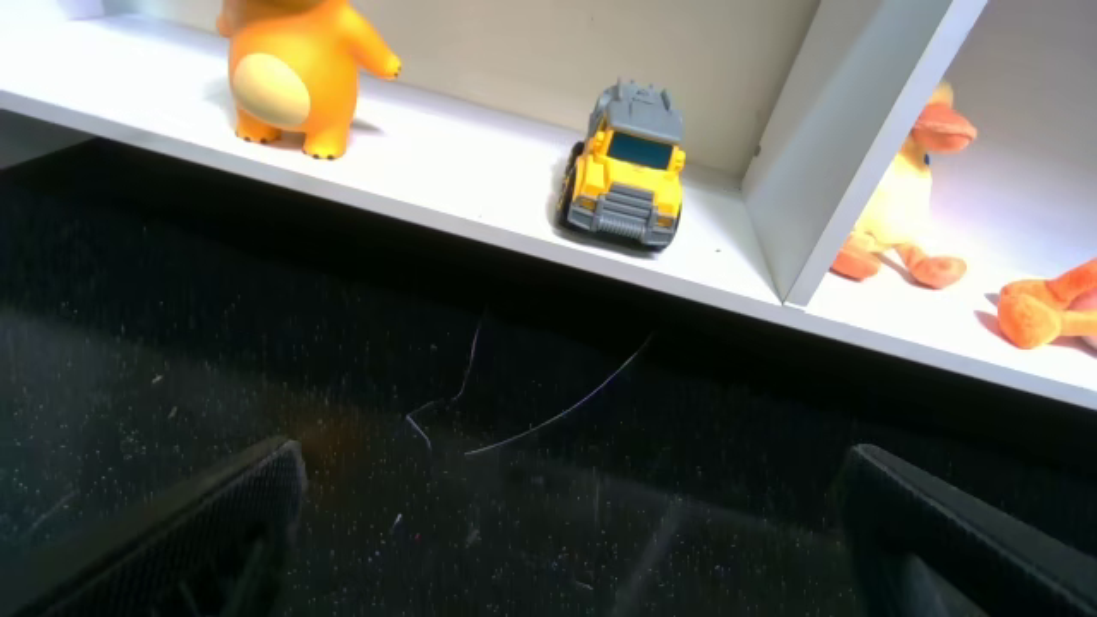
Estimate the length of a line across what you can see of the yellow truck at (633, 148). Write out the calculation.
Actual size ≈ 7.9 cm
Edges: (612, 235), (649, 87)
Size in pixels = √((649 - 612)² + (235 - 87)²) = 153 px
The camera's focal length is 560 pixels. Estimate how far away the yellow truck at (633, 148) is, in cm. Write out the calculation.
Distance from the camera = focal length × actual size / size in pixels = 560 × 7.9 / 153 = 28.9 cm
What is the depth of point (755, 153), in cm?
43.9
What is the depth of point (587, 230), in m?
0.293
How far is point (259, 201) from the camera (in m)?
0.442
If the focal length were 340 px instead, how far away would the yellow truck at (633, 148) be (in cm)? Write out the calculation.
Distance from the camera = focal length × actual size / size in pixels = 340 × 7.9 / 153 = 17.6 cm
